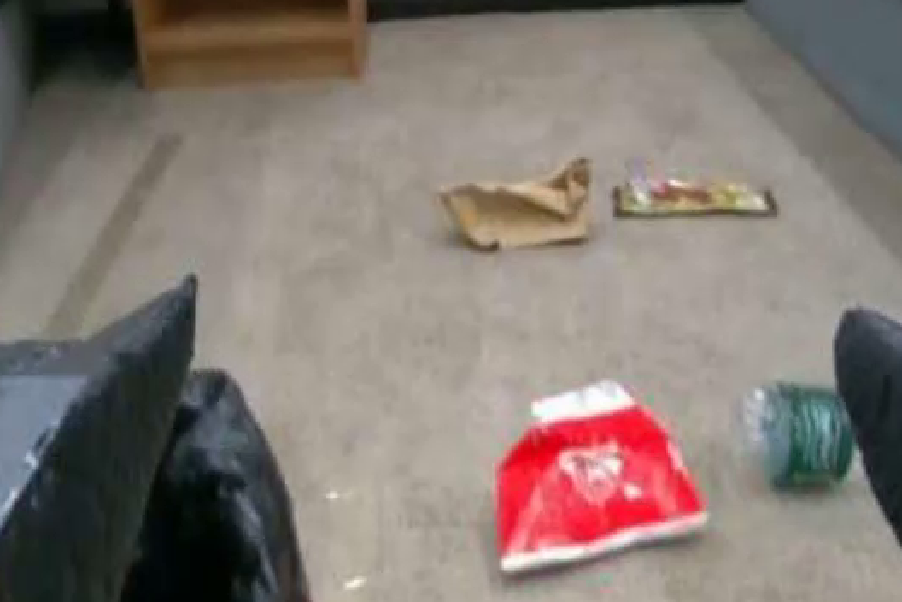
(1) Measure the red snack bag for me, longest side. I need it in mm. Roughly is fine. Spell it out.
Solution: one hundred fifty-one millimetres
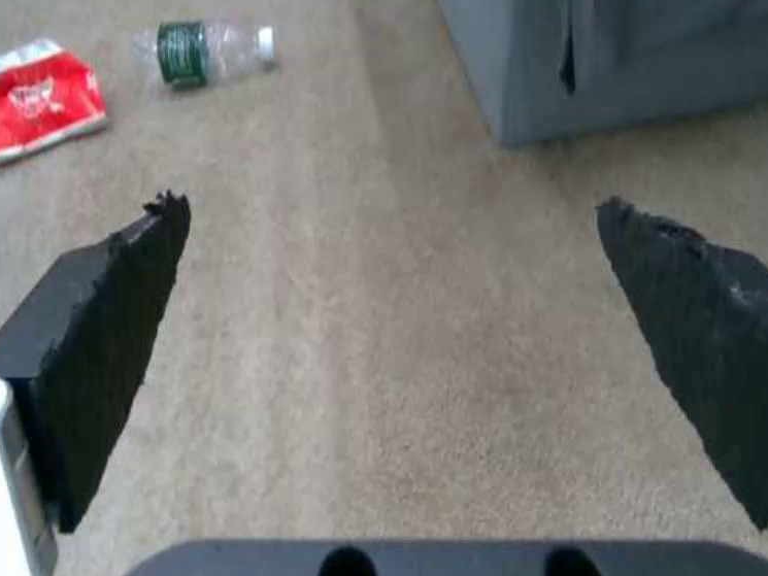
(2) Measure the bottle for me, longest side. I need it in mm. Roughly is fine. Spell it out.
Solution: one hundred seventy-one millimetres
